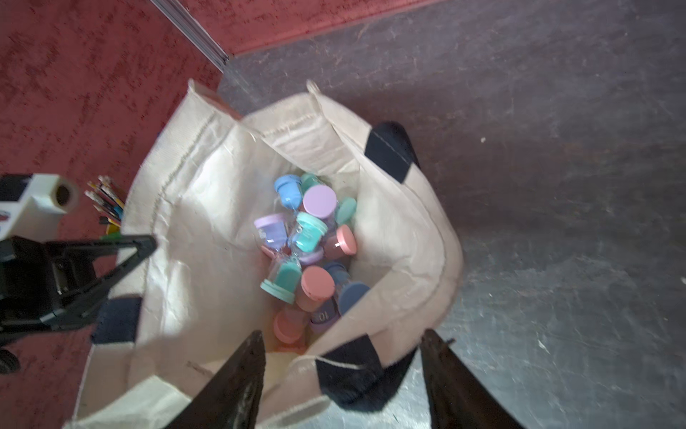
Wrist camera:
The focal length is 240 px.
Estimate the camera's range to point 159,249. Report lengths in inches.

Around 9.9 in

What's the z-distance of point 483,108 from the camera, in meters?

Around 0.362 m

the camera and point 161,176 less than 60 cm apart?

Yes

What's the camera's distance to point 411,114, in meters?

Around 0.408 m

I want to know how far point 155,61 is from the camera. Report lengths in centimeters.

Around 60.3 cm

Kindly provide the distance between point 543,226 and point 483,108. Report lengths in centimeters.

Around 17.9 cm

